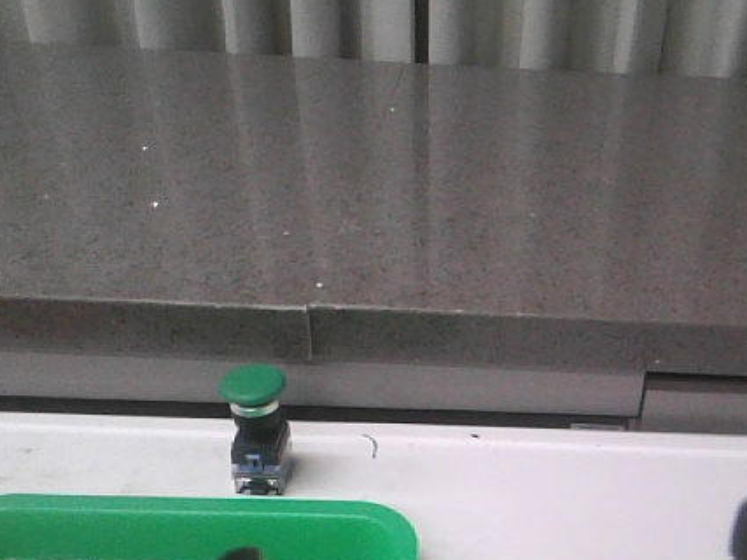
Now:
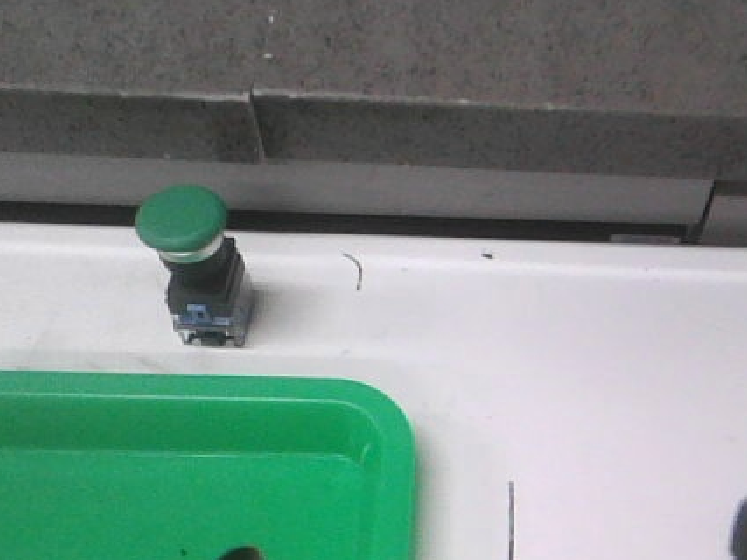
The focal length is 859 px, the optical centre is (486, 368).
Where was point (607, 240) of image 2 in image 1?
[568, 427]
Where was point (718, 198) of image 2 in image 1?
[648, 393]
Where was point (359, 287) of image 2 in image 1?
[374, 456]
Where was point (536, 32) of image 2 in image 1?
[509, 274]
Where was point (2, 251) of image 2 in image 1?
[98, 430]
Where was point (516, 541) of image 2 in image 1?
out of view
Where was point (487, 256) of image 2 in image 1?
[474, 436]
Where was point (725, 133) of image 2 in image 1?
[646, 334]
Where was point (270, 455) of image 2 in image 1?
out of view
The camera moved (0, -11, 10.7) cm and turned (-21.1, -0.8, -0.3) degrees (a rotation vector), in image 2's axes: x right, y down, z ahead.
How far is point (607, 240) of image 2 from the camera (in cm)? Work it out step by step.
Match in image 1: (568, 427)
Lens distortion: small
With the camera's turn undone = (568, 427) rotated by (21.1, 0.8, 0.3) degrees = (585, 103)
Shift in y = 103 − 240 = -137 px
Pixels from centre = 103 − 368 = -265 px
Depth = (focal length × move down − pixels from centre × move ahead) / shift = (859 × (-11) − (-265) × 10.7) / (-137) = (-9449 − (-2835.5)) / (-137) = -6613.5 / (-137) = 48.3 cm
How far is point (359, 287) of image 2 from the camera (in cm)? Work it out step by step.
Match in image 1: (374, 456)
Lens distortion: small
With the camera's turn undone = (374, 456) rotated by (21.1, 0.8, 0.3) degrees = (383, 133)
Shift in y = 133 − 287 = -154 px
Pixels from centre = 133 − 368 = -235 px
Depth = (focal length × move down − pixels from centre × move ahead) / shift = (859 × (-11) − (-235) × 10.7) / (-154) = (-9449 − (-2514.5)) / (-154) = -6934.5 / (-154) = 45.0 cm
